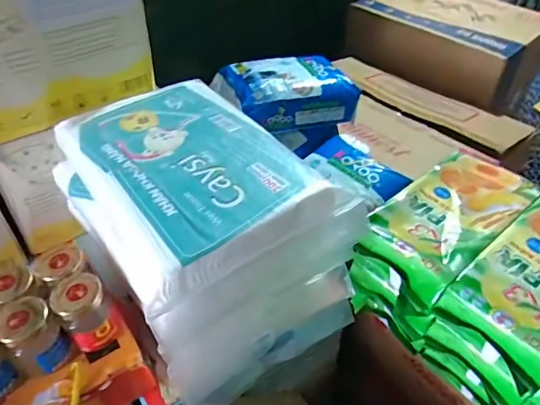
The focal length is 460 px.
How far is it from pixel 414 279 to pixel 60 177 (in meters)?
0.443

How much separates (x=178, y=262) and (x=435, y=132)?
71.6 centimetres

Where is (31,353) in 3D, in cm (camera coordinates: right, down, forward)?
(-22.9, 14.5, 44.4)

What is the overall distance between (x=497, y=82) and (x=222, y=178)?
80.3 centimetres

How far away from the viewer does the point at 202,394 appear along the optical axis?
48.2 cm

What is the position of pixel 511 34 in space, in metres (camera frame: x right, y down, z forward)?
(0.551, -0.383, 1.057)

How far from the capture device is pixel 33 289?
47.8cm

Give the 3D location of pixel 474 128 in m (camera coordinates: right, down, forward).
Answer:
(0.415, -0.149, 0.941)

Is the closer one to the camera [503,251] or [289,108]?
[503,251]

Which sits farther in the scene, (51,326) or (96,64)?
(96,64)

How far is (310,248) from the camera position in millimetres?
485

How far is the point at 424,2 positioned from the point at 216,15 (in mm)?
541

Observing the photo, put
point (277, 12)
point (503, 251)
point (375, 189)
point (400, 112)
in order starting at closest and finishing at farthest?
point (503, 251) → point (375, 189) → point (400, 112) → point (277, 12)

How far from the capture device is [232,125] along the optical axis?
535 mm

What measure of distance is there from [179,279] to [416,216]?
0.892 ft

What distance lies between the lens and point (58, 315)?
0.456 metres

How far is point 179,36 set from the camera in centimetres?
125.4

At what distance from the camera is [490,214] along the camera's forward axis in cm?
51.4

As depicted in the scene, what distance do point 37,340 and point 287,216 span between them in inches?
10.47

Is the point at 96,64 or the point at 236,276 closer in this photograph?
the point at 236,276

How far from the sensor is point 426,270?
455 millimetres

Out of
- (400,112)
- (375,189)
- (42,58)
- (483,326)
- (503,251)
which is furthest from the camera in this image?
(400,112)

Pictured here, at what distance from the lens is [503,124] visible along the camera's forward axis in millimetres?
936
